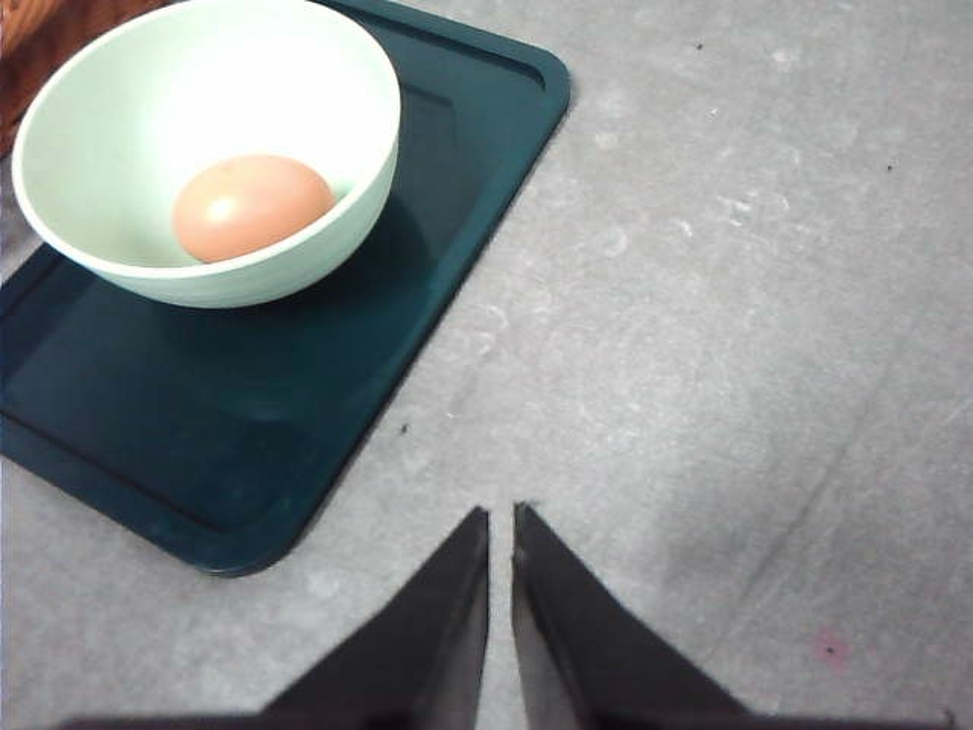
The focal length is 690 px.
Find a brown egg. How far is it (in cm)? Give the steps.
Location: (251, 206)
Edge pixels: (174, 233), (317, 172)
Size in the image = sqrt((317 - 174)^2 + (233 - 172)^2) = 155 px
Physical size ≈ 5.8 cm
Distance = focal length * physical size / size in the image = 690 * 5.8 / 155 = 25.8 cm
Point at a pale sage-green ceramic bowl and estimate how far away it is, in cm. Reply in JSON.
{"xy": [215, 145], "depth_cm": 29.0}
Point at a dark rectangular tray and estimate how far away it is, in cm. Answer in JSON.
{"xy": [230, 441], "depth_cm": 24.9}
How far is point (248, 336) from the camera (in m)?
0.269
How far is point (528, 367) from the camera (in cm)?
26.3
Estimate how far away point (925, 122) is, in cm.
31.4
